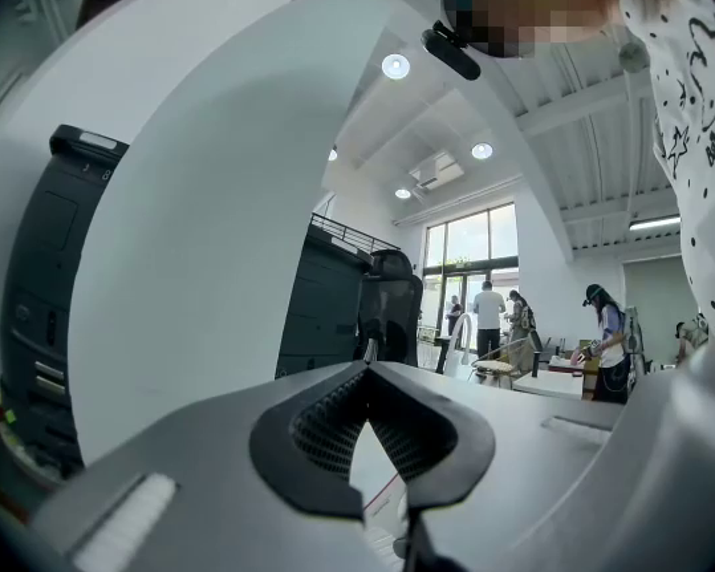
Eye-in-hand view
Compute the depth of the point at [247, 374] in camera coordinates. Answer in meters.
roughly 0.17 metres
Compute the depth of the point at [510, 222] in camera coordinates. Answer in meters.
roughly 4.28 metres
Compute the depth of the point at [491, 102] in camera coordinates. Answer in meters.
roughly 0.88 metres
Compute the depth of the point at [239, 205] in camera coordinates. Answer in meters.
roughly 0.16 metres
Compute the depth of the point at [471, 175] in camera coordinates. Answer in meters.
roughly 4.62 metres
